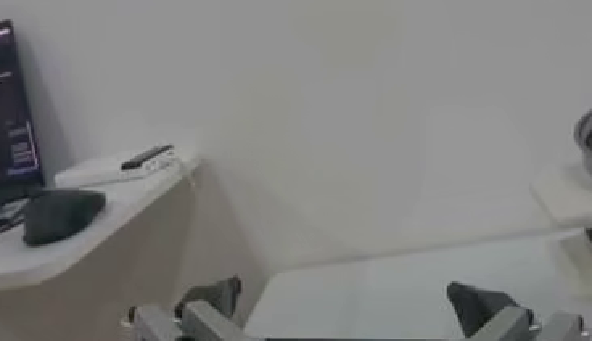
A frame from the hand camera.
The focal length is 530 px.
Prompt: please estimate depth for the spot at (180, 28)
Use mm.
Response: ~746 mm

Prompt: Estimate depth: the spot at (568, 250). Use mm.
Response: ~394 mm

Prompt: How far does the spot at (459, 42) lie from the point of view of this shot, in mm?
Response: ~664 mm

